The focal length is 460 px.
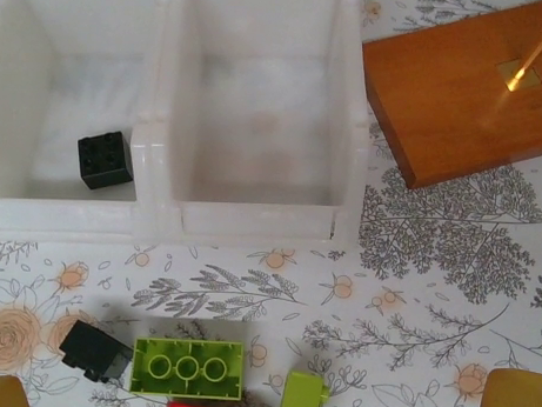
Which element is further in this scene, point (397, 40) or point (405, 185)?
point (397, 40)

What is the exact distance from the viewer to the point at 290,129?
0.346m

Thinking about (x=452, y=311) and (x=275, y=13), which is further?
(x=275, y=13)

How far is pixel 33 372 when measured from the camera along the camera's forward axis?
275mm

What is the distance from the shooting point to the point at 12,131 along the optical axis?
12.12 inches

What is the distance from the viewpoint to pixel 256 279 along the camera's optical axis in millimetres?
301

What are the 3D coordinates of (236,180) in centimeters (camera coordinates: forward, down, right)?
(32.8, -1.6, -2.4)

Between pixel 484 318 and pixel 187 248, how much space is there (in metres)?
0.197

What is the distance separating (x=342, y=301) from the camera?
295 millimetres

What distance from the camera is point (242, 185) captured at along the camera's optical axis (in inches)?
12.85

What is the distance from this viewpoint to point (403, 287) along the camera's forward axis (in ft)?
0.980

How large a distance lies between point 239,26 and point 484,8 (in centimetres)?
21.3

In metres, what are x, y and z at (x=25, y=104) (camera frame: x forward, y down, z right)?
(0.323, -0.071, -0.177)

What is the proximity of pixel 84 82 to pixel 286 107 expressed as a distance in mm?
163

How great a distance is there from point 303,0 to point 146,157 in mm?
161

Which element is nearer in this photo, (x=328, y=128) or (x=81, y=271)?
(x=81, y=271)

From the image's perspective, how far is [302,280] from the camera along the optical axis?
30.1 cm

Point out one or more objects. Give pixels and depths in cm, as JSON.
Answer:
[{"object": "white tray", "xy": [153, 164], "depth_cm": 25.6}]
